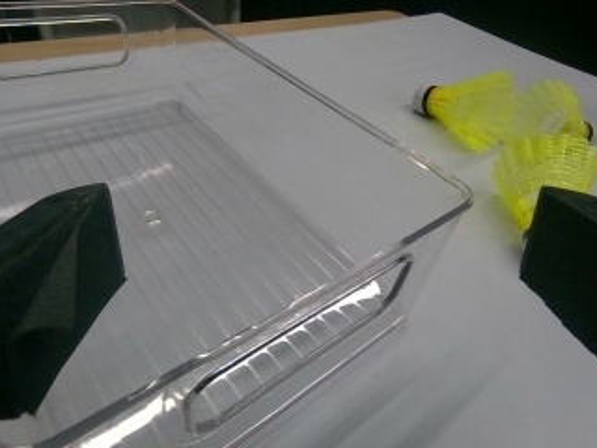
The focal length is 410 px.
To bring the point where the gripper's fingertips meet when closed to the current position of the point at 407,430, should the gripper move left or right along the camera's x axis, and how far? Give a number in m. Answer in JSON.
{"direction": "right", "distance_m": 0.038}

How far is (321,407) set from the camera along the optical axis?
16.2cm

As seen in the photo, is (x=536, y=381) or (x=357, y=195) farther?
(x=357, y=195)

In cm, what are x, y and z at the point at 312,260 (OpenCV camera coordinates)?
(0.8, 2.0, 22.2)

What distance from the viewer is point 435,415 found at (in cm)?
16.6

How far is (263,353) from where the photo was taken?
176 millimetres

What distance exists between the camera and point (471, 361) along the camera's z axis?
188mm

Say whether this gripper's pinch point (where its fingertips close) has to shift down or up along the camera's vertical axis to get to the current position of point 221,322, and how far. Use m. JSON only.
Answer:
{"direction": "down", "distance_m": 0.049}

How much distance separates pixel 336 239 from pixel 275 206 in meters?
0.044

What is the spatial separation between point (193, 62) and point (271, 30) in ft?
0.894

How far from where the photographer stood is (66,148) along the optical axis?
0.875ft

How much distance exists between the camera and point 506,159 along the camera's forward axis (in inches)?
10.54

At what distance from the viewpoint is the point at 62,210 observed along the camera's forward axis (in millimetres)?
70

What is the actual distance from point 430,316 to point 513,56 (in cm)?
52.7

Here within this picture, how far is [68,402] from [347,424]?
0.106 m

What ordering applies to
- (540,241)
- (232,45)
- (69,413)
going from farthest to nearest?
1. (232,45)
2. (69,413)
3. (540,241)

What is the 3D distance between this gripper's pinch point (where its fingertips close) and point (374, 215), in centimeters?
15.7

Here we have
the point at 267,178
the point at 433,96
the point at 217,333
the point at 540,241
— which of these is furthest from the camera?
the point at 433,96

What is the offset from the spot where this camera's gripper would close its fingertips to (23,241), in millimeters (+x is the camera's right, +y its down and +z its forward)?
(-47, 7, -47)

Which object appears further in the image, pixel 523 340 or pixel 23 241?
pixel 523 340

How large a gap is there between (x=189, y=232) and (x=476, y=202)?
198 millimetres

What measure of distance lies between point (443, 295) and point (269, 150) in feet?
0.518

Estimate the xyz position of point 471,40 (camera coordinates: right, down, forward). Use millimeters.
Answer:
(263, -280, 610)

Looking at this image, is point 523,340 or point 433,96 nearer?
point 523,340

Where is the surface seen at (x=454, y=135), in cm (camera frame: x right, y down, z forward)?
(13.9, -7.9, 35.9)

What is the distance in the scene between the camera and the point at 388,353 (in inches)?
7.27

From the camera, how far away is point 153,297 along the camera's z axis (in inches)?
7.50
